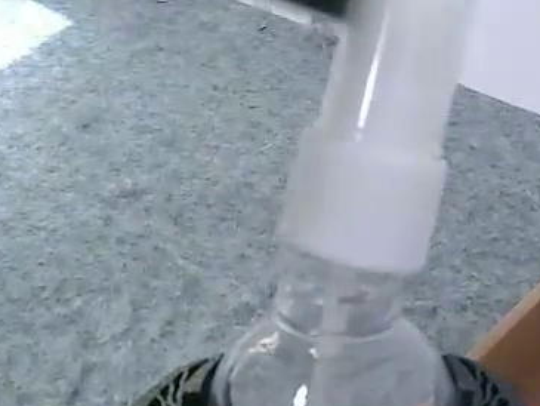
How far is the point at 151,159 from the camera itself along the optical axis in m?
0.40

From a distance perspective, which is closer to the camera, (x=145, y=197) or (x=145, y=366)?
(x=145, y=366)

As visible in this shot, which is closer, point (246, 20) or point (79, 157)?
point (79, 157)

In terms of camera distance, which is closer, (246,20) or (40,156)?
(40,156)

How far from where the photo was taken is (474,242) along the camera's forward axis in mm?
333

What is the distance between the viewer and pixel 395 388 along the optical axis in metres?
0.11

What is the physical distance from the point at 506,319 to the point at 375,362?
12.7cm

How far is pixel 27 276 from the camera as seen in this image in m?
0.32

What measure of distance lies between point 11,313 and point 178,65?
247 millimetres

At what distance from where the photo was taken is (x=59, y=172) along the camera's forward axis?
0.39 metres

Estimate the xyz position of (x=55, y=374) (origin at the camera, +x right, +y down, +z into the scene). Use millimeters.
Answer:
(-83, 67, 272)

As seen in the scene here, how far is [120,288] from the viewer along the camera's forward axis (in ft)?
1.02

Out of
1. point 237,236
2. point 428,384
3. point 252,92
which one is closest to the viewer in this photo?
point 428,384

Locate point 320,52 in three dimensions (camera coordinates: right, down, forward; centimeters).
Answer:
(3.9, -11.5, 51.9)

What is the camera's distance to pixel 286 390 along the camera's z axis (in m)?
0.11

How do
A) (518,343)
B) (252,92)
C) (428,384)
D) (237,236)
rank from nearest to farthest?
(428,384) → (518,343) → (237,236) → (252,92)

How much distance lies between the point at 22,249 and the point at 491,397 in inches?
10.73

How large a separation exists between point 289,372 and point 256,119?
335 mm

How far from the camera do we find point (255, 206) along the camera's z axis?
360 millimetres

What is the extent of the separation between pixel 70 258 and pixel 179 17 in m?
0.30

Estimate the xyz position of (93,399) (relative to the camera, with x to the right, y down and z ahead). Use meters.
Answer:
(-0.066, 0.075, 0.262)

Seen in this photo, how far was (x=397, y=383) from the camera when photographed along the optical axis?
0.361 feet
